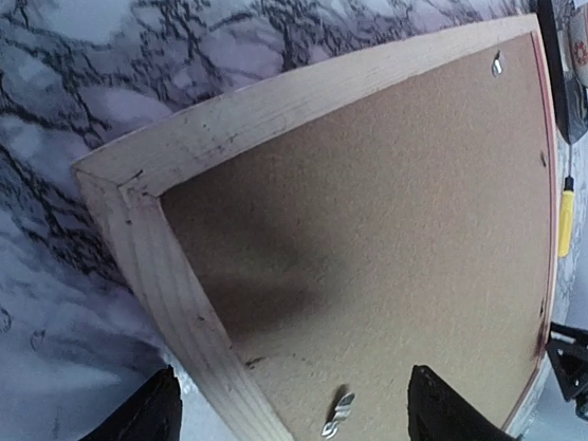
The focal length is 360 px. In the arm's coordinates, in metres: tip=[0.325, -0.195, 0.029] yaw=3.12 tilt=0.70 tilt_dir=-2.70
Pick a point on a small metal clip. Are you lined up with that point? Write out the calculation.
Small metal clip: pixel (343, 407)
Spot straight below the gripper: (264, 366)
Offset right in the picture ≈ 0.036 m
Offset up in the picture ≈ -0.036 m
Picture right, in the arm's axes = (cos(yaw), sin(yaw)) = (cos(3.12), sin(3.12)) = (-1.000, 0.022)
Picture up, in the arm's axes = (-sin(yaw), cos(yaw)) = (-0.022, -1.000)
Move = offset right × picture right + offset up × picture up = 0.036 × (-1.000, 0.022) + (-0.036) × (-0.022, -1.000) = (-0.035, 0.037) m
New position = tip + move = (0.325, -0.195) + (-0.035, 0.037) = (0.290, -0.158) m
Distance to move = √((-0.035)² + 0.037²) = 0.051 m
Lined up (within 0.02 m)? 0.051 ≥ 0.02, so no
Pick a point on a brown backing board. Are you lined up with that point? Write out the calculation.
Brown backing board: pixel (373, 243)
Spot straight below the gripper: (264, 366)
Offset right in the picture ≈ 0.049 m
Offset up in the picture ≈ 0.033 m
Picture right, in the arm's axes = (cos(yaw), sin(yaw)) = (cos(3.12), sin(3.12)) = (-1.000, 0.022)
Picture up, in the arm's axes = (-sin(yaw), cos(yaw)) = (-0.022, -1.000)
Move = offset right × picture right + offset up × picture up = 0.049 × (-1.000, 0.022) + 0.033 × (-0.022, -1.000) = (-0.050, -0.032) m
New position = tip + move = (0.325, -0.195) + (-0.050, -0.032) = (0.275, -0.227) m
Distance to move = √((-0.050)² + (-0.032)²) = 0.059 m
Lined up (within 0.02 m)? 0.059 ≥ 0.02, so no
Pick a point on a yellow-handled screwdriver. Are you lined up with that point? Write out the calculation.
Yellow-handled screwdriver: pixel (566, 217)
Spot straight below the gripper: (264, 366)
Offset right in the picture ≈ 0.427 m
Offset up in the picture ≈ -0.006 m, after correcting for the viewing angle (in raw pixels, the point is above the landing spot)
Picture right, in the arm's axes = (cos(yaw), sin(yaw)) = (cos(3.12), sin(3.12)) = (-1.000, 0.022)
Picture up, in the arm's axes = (-sin(yaw), cos(yaw)) = (-0.022, -1.000)
Move = offset right × picture right + offset up × picture up = 0.427 × (-1.000, 0.022) + (-0.006) × (-0.022, -1.000) = (-0.427, 0.015) m
New position = tip + move = (0.325, -0.195) + (-0.427, 0.015) = (-0.102, -0.180) m
Distance to move = √((-0.427)² + 0.015²) = 0.427 m
Lined up (within 0.02 m)? 0.427 ≥ 0.02, so no
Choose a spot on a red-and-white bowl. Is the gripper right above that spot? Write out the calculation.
Red-and-white bowl: pixel (587, 67)
Spot straight below the gripper: (264, 366)
Offset right in the picture ≈ 0.377 m
Offset up in the picture ≈ 0.166 m
Picture right, in the arm's axes = (cos(yaw), sin(yaw)) = (cos(3.12), sin(3.12)) = (-1.000, 0.022)
Picture up, in the arm's axes = (-sin(yaw), cos(yaw)) = (-0.022, -1.000)
Move = offset right × picture right + offset up × picture up = 0.377 × (-1.000, 0.022) + 0.166 × (-0.022, -1.000) = (-0.381, -0.158) m
New position = tip + move = (0.325, -0.195) + (-0.381, -0.158) = (-0.056, -0.353) m
Distance to move = √((-0.381)² + (-0.158)²) = 0.412 m
Lined up (within 0.02 m)? 0.412 ≥ 0.02, so no
